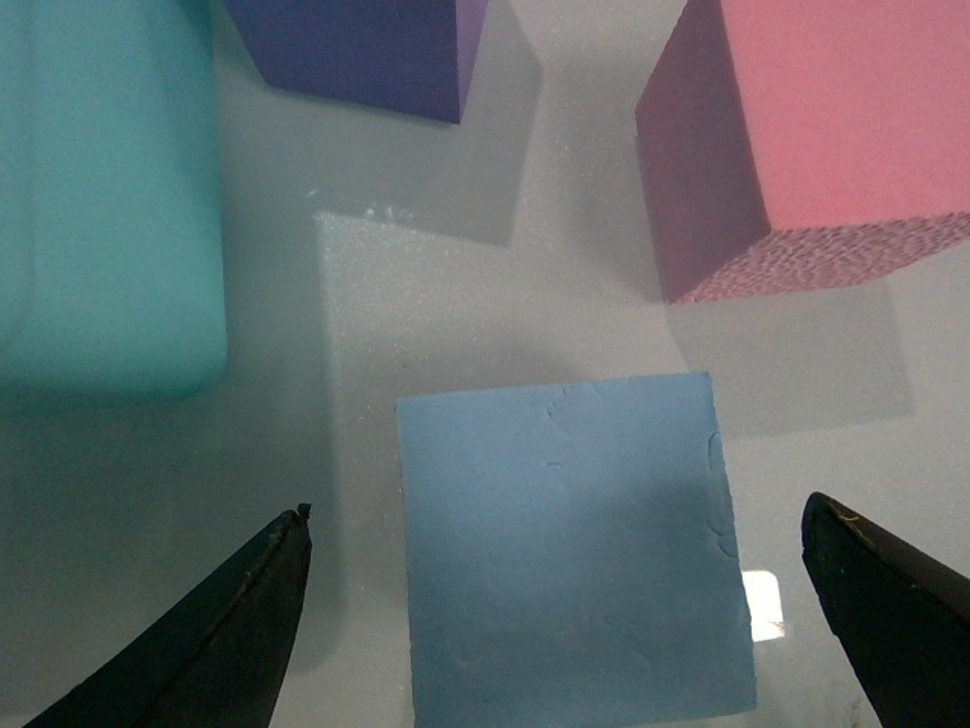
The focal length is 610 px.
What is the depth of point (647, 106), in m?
0.169
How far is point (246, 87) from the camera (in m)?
0.187
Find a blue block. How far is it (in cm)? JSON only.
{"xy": [578, 592], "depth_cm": 10.7}
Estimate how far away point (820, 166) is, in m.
0.121
